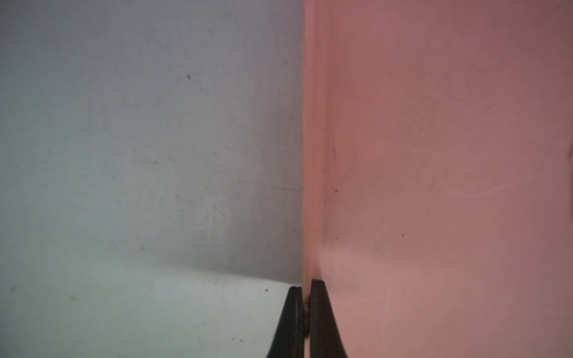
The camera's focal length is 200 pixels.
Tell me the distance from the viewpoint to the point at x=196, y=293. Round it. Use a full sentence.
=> Seen from the camera, the point at x=196, y=293 lies at a depth of 10 cm.
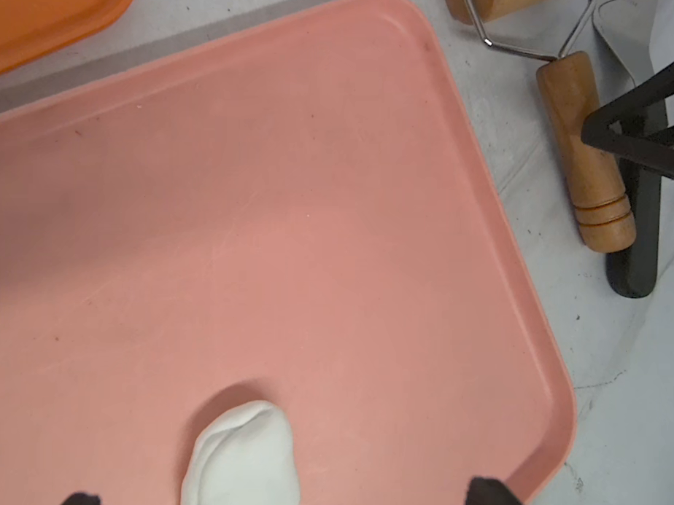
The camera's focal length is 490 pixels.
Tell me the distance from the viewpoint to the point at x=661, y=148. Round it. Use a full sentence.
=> Seen from the camera, the point at x=661, y=148 lies at a depth of 27 cm.
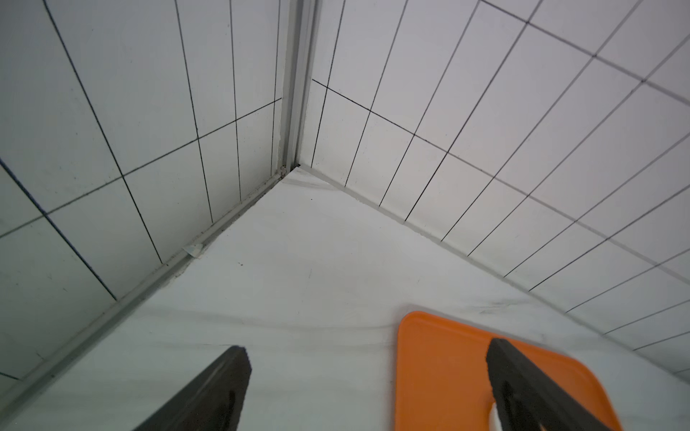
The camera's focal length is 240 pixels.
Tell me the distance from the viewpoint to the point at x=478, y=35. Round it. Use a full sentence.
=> Seen from the camera, the point at x=478, y=35 lies at a depth of 30 cm.
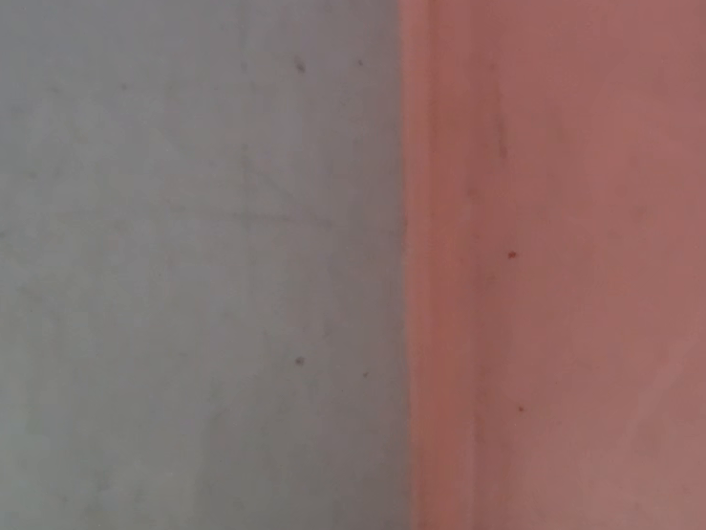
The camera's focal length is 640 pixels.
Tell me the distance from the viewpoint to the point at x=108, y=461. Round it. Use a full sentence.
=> Seen from the camera, the point at x=108, y=461 lies at a depth of 9 cm.
